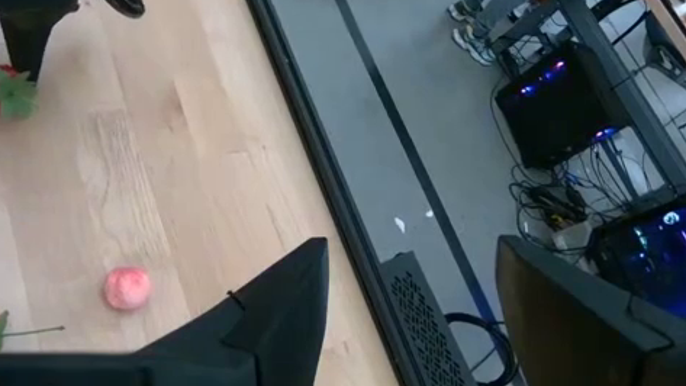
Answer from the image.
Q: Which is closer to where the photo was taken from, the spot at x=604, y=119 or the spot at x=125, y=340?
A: the spot at x=125, y=340
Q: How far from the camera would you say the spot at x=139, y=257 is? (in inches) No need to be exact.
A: 14 inches
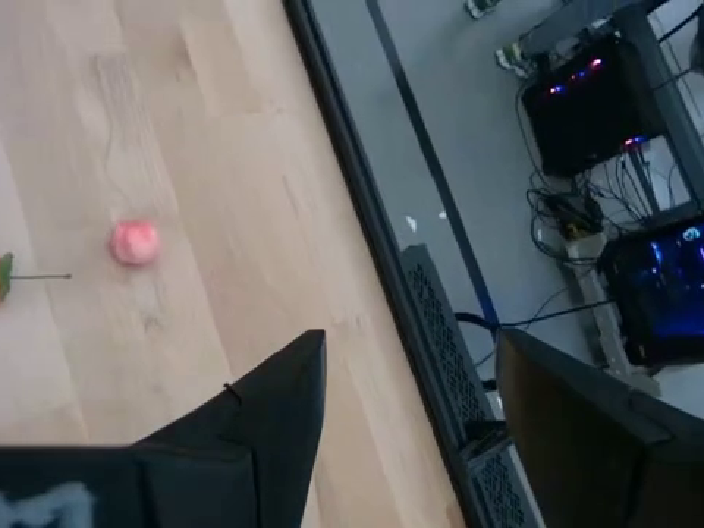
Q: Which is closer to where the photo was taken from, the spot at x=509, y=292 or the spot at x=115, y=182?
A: the spot at x=115, y=182
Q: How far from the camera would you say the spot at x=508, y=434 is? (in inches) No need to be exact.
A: 17 inches
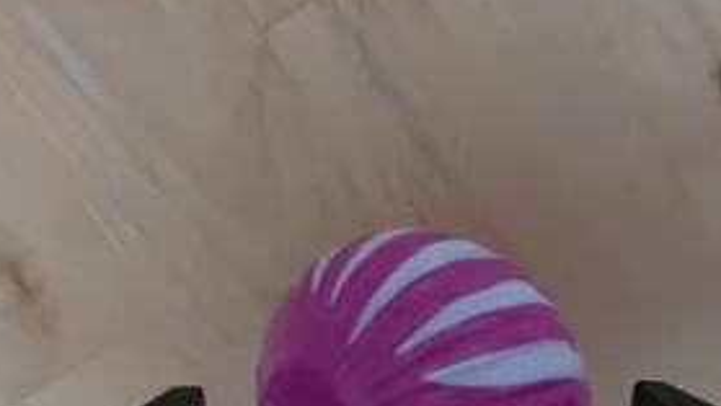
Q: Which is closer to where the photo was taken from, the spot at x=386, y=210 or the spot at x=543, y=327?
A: the spot at x=543, y=327
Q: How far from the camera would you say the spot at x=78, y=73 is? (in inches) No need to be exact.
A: 6 inches
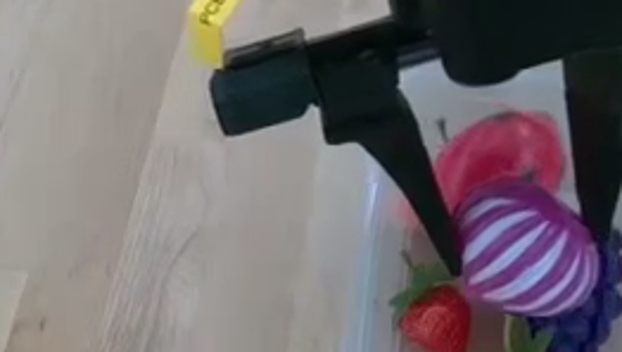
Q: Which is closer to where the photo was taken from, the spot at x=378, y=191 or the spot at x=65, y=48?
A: the spot at x=378, y=191
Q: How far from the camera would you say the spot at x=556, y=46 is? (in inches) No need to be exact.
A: 8 inches
